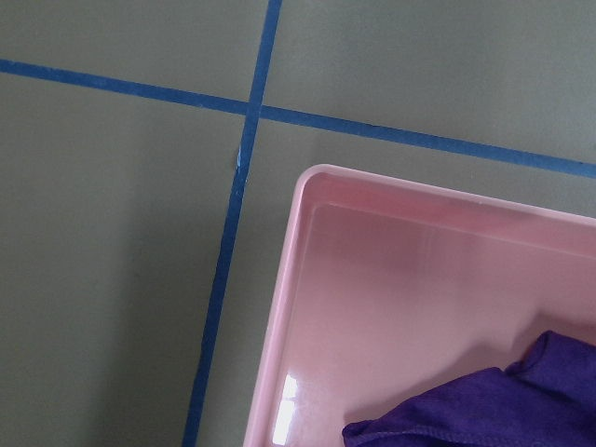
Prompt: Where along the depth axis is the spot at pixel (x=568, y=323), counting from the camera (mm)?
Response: About 310 mm from the camera.

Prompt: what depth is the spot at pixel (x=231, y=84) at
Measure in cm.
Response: The spot at pixel (x=231, y=84) sits about 32.6 cm away.

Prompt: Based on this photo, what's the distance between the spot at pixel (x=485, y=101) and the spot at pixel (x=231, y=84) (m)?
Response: Looks like 0.191 m.

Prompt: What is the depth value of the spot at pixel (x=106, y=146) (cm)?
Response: It's roughly 32.7 cm from the lens.

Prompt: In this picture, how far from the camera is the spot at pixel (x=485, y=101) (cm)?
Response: That's 32.0 cm.

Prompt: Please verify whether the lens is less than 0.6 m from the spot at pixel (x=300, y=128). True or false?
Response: True.

